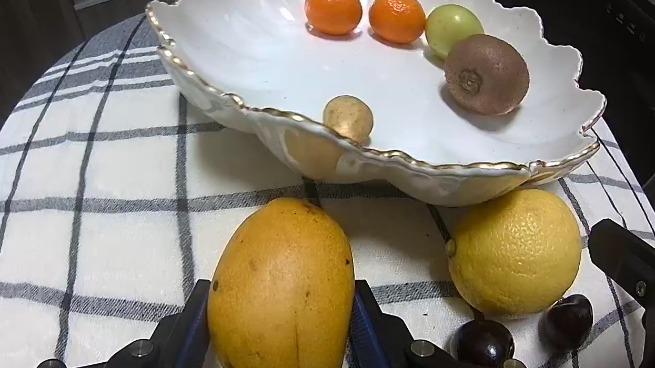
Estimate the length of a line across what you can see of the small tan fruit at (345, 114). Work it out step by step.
True size ≈ 2.5 cm
Edge pixels: (326, 104), (371, 128)
Apparent size = √((371 - 326)² + (128 - 104)²) = 51 px
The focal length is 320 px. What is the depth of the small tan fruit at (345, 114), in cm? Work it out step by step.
Depth = focal length · true size / apparent size = 320 · 2.5 / 51 = 15.7 cm
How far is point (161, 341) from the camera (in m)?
0.077
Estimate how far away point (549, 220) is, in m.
0.087
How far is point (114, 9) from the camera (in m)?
0.576
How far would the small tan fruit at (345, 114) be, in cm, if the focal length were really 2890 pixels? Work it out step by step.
Depth = focal length · true size / apparent size = 2890 · 2.5 / 51 = 141.7 cm
